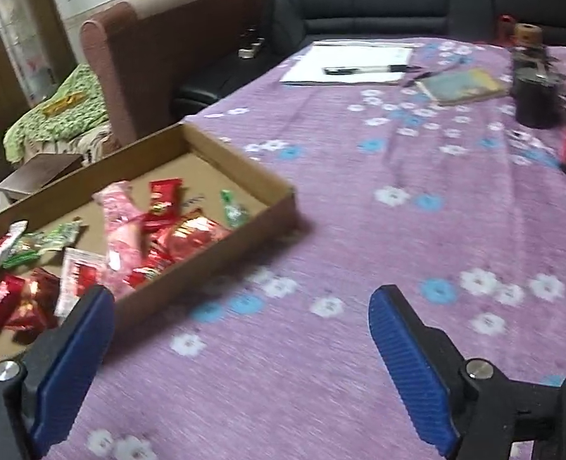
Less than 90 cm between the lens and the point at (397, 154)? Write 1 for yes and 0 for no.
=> 1
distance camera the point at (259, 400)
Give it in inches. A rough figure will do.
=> The point at (259, 400) sits about 8 in away.
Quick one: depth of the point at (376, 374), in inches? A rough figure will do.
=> Depth: 8 in.
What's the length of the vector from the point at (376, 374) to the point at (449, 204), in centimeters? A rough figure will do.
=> Straight line: 16 cm.
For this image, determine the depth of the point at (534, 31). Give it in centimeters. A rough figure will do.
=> Estimated at 36 cm.
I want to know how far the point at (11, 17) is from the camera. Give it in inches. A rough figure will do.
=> It's roughly 87 in from the lens.
